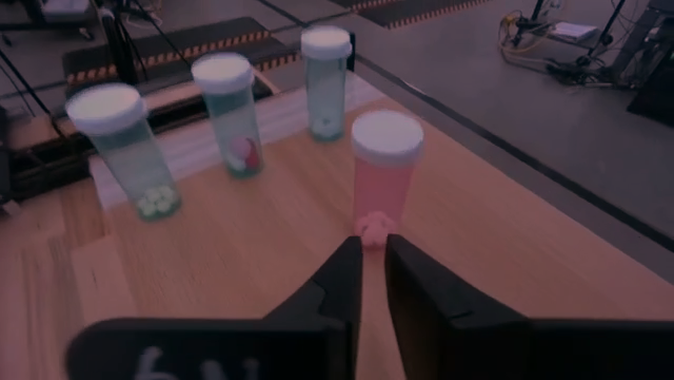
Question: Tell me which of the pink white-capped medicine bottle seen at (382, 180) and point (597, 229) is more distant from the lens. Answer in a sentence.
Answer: Between point (597, 229) and the pink white-capped medicine bottle seen at (382, 180), the one that lies farther from the camera is point (597, 229).

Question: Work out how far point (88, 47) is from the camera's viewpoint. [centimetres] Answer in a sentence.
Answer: The depth at point (88, 47) is 247.6 centimeters.

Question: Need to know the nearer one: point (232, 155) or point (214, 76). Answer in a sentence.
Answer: Of point (232, 155) and point (214, 76), the camera is closer to point (214, 76).

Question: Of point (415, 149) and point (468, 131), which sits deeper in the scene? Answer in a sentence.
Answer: Comparing point (468, 131) and point (415, 149), the more distant object is point (468, 131).

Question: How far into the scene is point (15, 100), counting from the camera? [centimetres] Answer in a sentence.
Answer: The depth at point (15, 100) is 196.0 centimeters.

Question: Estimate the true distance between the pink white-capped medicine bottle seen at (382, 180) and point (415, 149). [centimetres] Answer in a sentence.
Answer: The real-world distance between the pink white-capped medicine bottle seen at (382, 180) and point (415, 149) is approximately 1.8 centimeters.

